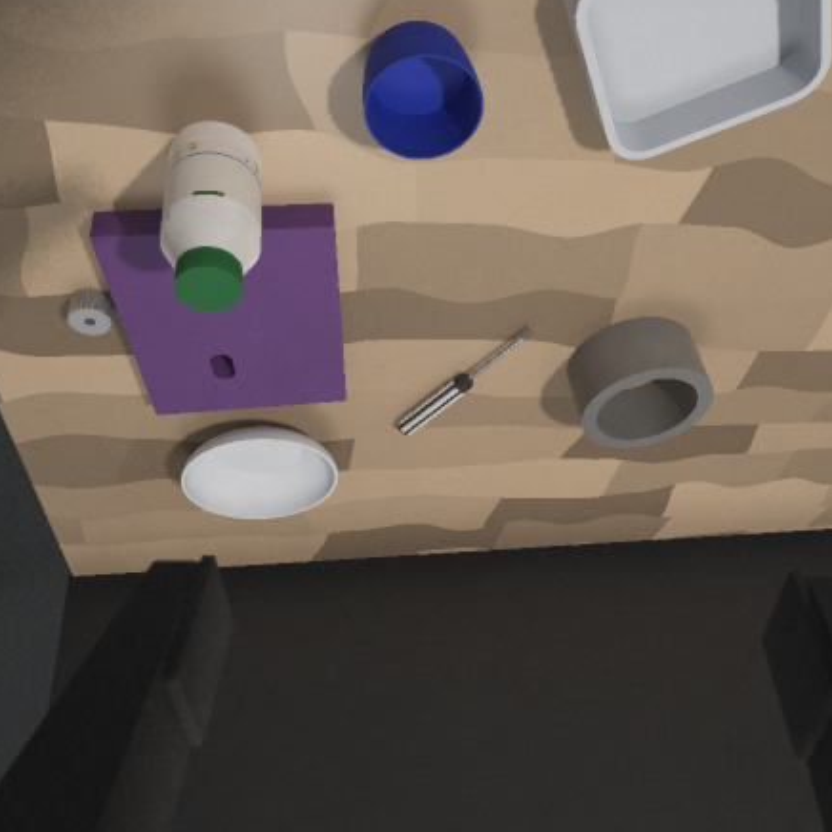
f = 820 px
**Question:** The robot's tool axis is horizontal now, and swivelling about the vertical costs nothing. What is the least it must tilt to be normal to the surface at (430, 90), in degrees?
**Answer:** 90

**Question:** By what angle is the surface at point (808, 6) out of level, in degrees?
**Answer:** 88

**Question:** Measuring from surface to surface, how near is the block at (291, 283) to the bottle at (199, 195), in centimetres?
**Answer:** 1.0

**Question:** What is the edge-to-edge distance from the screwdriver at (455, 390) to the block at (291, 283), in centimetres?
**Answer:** 6.3

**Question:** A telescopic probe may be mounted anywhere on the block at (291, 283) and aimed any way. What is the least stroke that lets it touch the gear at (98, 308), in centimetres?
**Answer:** 0.6

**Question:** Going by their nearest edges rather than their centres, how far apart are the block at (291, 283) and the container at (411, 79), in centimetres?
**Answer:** 6.7

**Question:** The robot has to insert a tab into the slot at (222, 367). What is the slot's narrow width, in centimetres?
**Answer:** 1.4

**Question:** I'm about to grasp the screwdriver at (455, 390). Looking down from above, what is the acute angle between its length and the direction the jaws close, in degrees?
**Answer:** 47

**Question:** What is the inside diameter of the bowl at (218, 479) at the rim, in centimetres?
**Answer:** 11.1

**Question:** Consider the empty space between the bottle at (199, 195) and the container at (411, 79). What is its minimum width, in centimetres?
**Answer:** 6.5

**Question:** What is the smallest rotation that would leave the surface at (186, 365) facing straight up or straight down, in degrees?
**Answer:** 0

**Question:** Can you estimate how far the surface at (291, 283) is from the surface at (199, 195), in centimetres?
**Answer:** 11.0

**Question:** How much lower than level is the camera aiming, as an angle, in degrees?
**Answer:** 35

